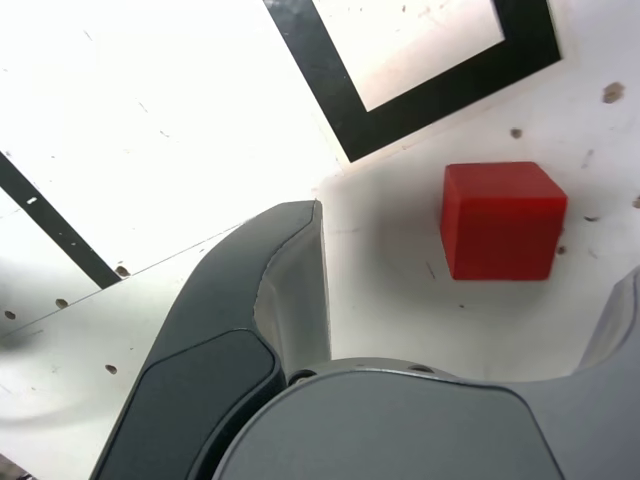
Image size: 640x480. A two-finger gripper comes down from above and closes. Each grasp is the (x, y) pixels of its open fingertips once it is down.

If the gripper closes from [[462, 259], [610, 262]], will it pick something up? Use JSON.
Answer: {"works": false, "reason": "finger_hits_object"}

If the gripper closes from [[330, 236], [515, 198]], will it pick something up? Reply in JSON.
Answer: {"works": false, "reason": "finger_hits_object"}

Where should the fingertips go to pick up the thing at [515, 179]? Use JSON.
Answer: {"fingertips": [[394, 229], [594, 191]]}

